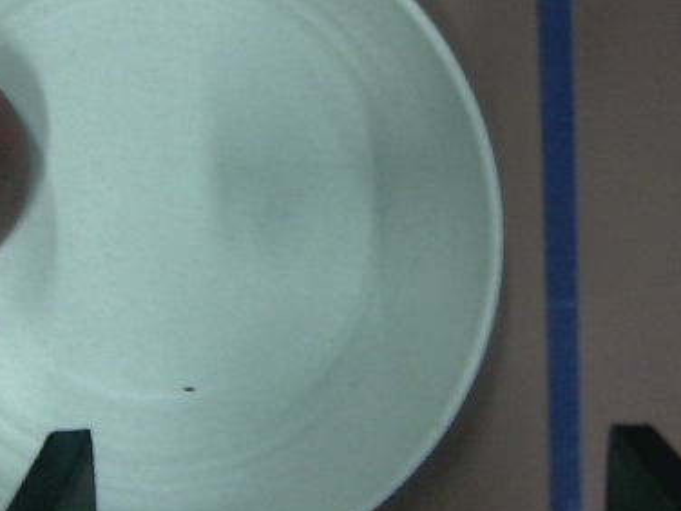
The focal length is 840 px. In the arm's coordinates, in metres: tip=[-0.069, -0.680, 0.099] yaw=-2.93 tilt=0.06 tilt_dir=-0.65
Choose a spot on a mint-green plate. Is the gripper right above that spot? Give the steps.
Mint-green plate: at (422, 73)
Spot straight below the gripper: (333, 317)
Offset right in the picture ≈ 0.025 m
Offset up in the picture ≈ 0.072 m
Picture right, in the arm's axes = (cos(yaw), sin(yaw)) = (cos(-2.93), sin(-2.93)) = (-0.978, -0.210)
Picture up, in the arm's axes = (-sin(yaw), cos(yaw)) = (0.210, -0.978)
Move = offset right × picture right + offset up × picture up = 0.025 × (-0.978, -0.210) + 0.072 × (0.210, -0.978) = (-0.009, -0.076) m
Goal = tip + move = (-0.069, -0.680) + (-0.009, -0.076) = (-0.078, -0.756) m
Distance to move = √((-0.009)² + (-0.076)²) = 0.077 m
Lined up (within 0.02 m)? 0.077 ≥ 0.02, so no
